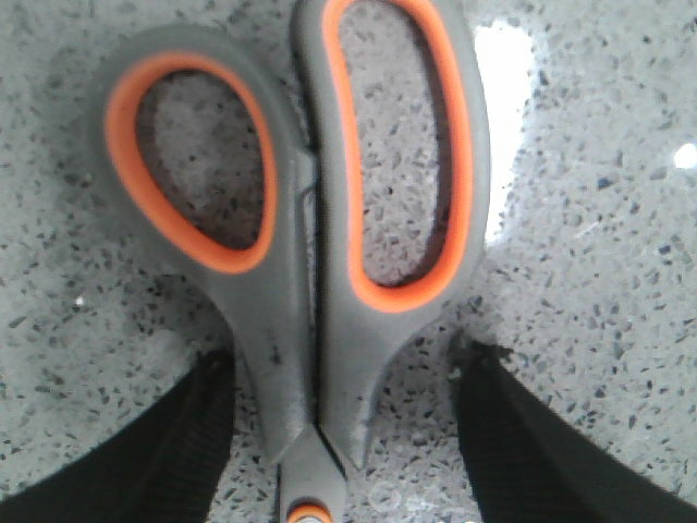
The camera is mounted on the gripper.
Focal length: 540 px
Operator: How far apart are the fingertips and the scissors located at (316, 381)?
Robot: 0.007m.
